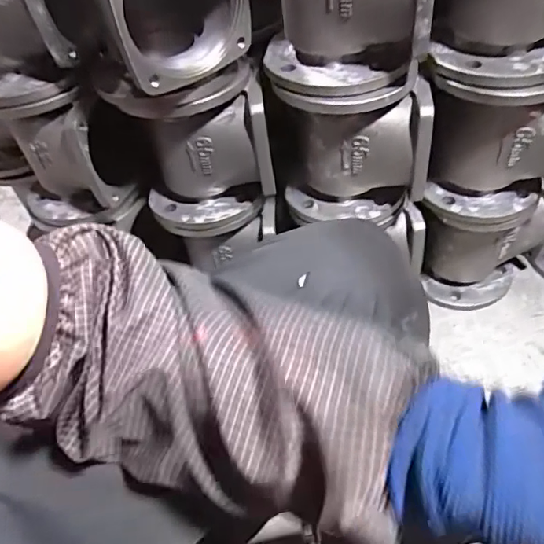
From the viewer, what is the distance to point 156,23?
60.5 cm

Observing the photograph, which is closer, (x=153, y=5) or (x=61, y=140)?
(x=153, y=5)

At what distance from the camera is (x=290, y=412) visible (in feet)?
0.64

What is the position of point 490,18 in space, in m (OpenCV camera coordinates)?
(0.241, -0.280, 0.547)

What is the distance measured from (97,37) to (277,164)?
37.1 centimetres

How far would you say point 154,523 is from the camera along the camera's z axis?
29.1cm

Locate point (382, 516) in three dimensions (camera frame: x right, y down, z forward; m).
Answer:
(0.040, 0.088, 0.189)

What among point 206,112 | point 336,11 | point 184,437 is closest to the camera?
point 184,437

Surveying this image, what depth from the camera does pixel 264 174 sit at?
0.70 meters

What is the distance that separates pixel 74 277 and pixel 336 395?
0.427ft

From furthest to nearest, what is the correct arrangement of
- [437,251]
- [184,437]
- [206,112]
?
[437,251]
[206,112]
[184,437]

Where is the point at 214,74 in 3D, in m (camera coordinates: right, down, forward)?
(-0.064, -0.221, 0.574)

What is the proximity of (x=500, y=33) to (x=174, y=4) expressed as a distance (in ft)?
1.19

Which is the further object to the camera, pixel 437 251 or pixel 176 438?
pixel 437 251

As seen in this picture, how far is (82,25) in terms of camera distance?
0.67 metres

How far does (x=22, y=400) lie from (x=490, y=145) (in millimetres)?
586

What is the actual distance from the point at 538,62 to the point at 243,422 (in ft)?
1.74

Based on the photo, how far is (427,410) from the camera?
191 mm

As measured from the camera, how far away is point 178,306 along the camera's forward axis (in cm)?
25.0

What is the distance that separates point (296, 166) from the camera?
0.92m

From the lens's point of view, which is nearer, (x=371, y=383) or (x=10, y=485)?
(x=371, y=383)

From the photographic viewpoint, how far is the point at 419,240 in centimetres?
73.4

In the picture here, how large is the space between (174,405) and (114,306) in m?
0.05
